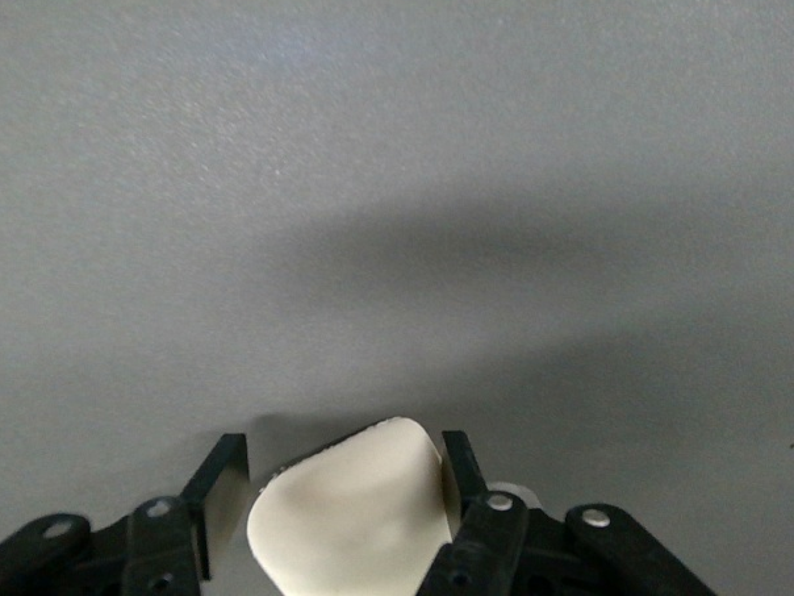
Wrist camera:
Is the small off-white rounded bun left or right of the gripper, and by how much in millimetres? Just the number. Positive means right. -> +3
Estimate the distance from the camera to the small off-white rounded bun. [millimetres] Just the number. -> 137
